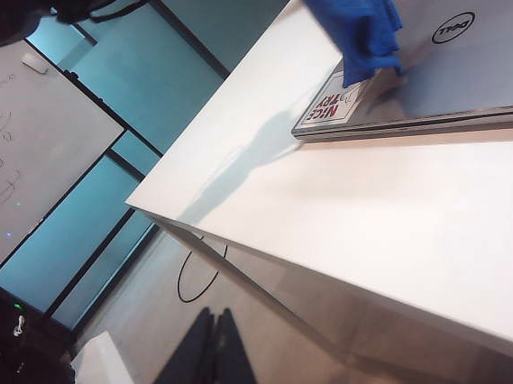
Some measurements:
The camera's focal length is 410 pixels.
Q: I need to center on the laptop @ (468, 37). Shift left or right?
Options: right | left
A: right
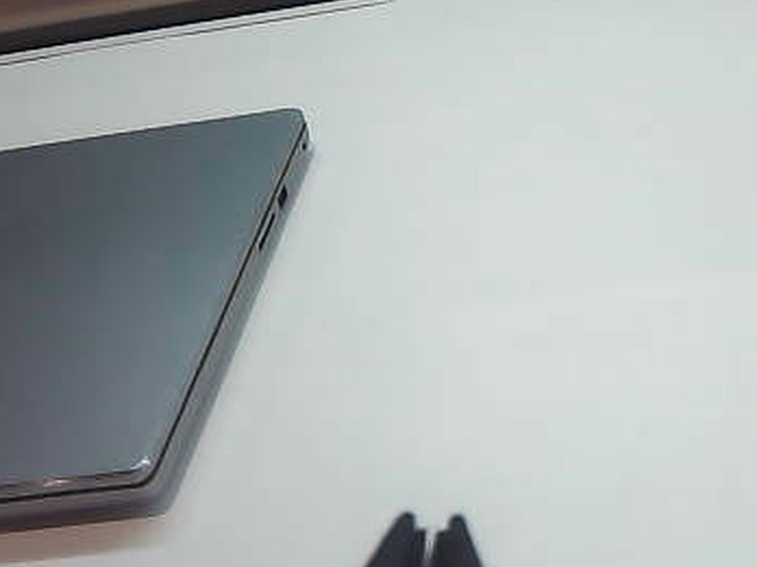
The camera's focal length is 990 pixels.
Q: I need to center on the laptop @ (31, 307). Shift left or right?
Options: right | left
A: left
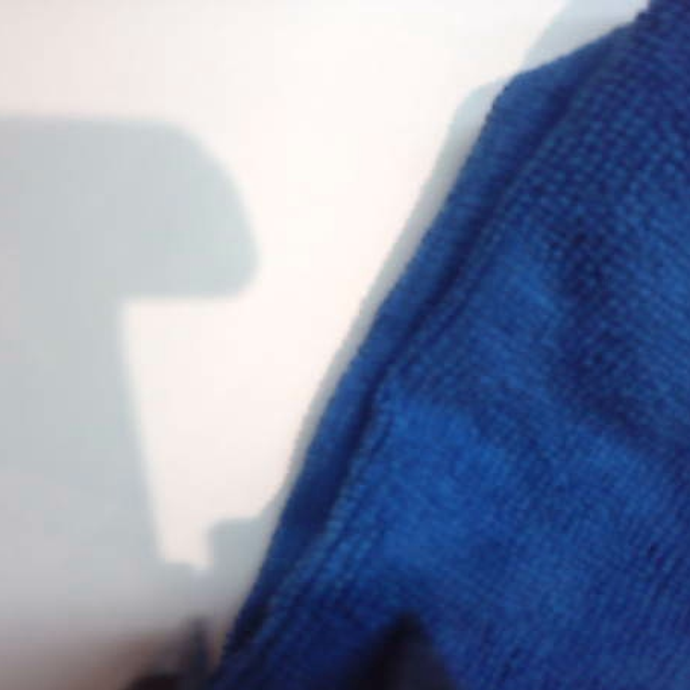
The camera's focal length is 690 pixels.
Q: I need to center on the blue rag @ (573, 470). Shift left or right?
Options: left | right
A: right
